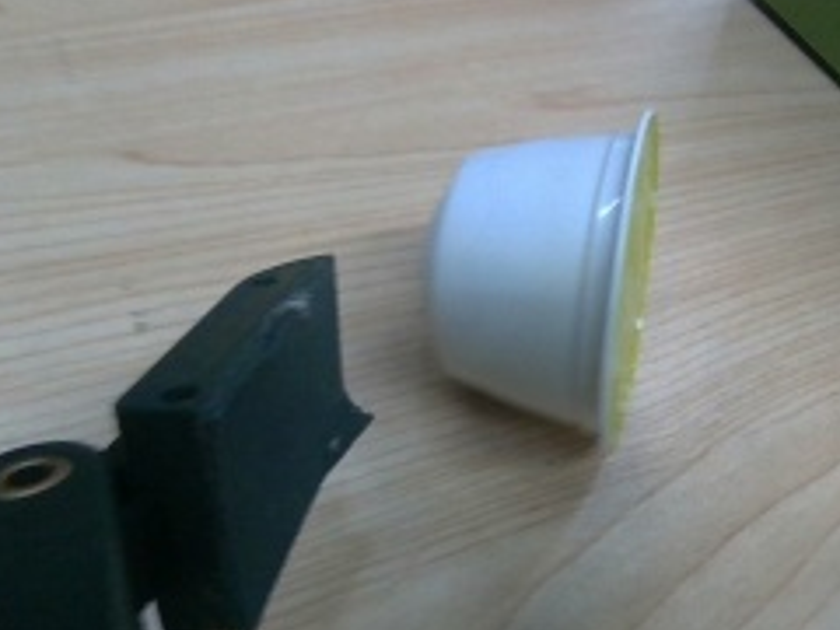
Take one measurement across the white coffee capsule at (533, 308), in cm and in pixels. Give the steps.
Real span ≈ 4.0 cm
Edges: (521, 408), (555, 140)
Span in the image = √((555 − 521)² + (408 − 140)²) = 270 px
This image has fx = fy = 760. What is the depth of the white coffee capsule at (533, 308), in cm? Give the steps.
Distance from the camera = focal length × real span ÷ span in the image = 760 × 4.0 ÷ 270 = 11.3 cm
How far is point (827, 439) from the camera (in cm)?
14.2
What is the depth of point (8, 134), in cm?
14.2
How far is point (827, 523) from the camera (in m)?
0.13
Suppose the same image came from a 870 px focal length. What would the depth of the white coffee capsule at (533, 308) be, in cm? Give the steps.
Distance from the camera = focal length × real span ÷ span in the image = 870 × 4.0 ÷ 270 = 12.9 cm
